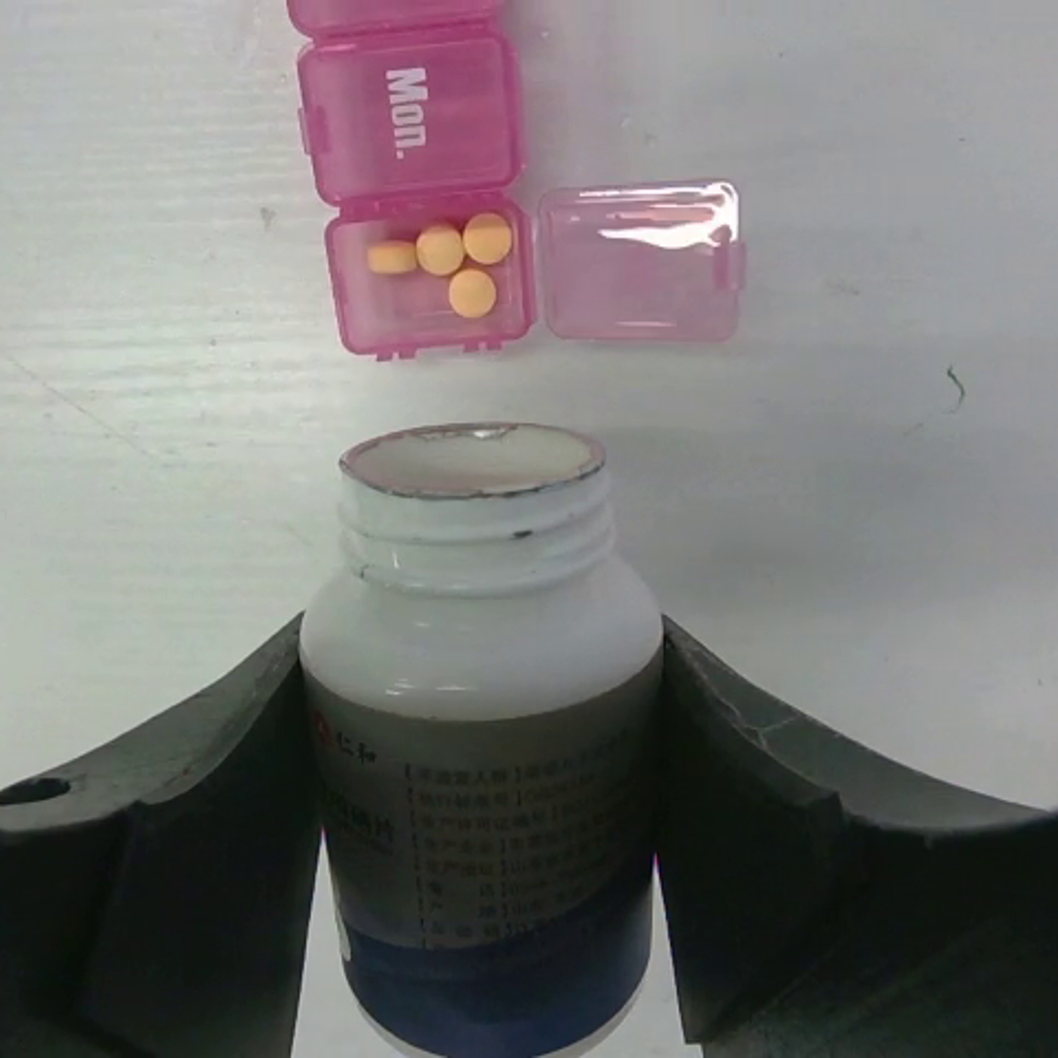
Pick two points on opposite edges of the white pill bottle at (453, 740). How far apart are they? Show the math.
Physical size ≈ 4.4 cm
Edges: (316, 740), (653, 740)
Size in the image = 653 − 316 = 337 px
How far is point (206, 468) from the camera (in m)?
0.205
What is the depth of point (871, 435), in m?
0.201
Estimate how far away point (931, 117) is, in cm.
17.5
